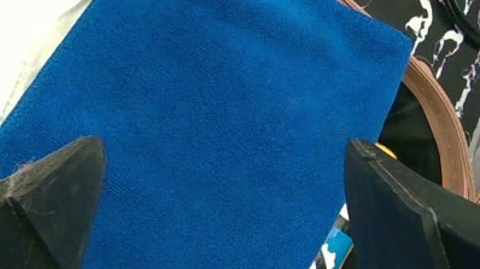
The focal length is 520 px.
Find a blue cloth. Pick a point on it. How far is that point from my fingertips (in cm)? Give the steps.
Where the fingertips would meet: pixel (219, 149), depth ~ 14.9 cm
Blue cloth: pixel (215, 66), depth ~ 24.0 cm
Forward = object depth - fingertip depth = 24.0 - 14.9 = 9.1 cm
Right of the fingertips ~ -0.7 cm
Down from the fingertips ~ -2.7 cm
Straight-line distance = sqrt(forward**2 + right**2 + down**2) = sqrt(9.1**2 + (-0.7)**2 + (-2.7)**2) = 9.5 cm
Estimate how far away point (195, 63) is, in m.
0.237
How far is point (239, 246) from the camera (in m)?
0.235
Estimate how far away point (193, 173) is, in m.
0.233
